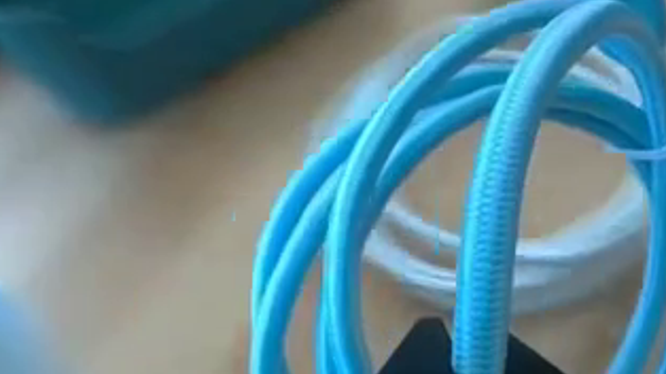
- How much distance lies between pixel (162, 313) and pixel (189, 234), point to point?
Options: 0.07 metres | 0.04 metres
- 0.04 metres
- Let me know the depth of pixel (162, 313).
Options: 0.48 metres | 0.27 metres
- 0.27 metres
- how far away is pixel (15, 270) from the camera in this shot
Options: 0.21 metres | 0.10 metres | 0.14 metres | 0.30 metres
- 0.30 metres
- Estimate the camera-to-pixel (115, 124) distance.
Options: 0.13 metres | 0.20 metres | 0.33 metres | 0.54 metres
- 0.33 metres
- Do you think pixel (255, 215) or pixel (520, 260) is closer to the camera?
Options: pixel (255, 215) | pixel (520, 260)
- pixel (520, 260)
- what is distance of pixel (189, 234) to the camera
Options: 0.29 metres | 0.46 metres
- 0.29 metres
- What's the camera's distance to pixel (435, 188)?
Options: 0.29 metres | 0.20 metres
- 0.29 metres
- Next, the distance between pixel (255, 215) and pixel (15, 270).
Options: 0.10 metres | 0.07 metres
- 0.10 metres
